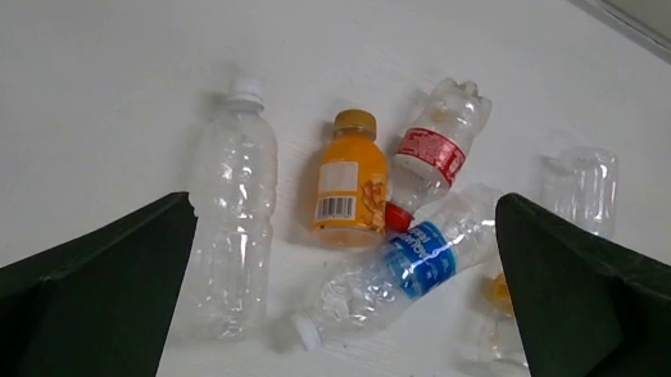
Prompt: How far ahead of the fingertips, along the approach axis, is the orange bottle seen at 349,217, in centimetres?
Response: 12.8 cm

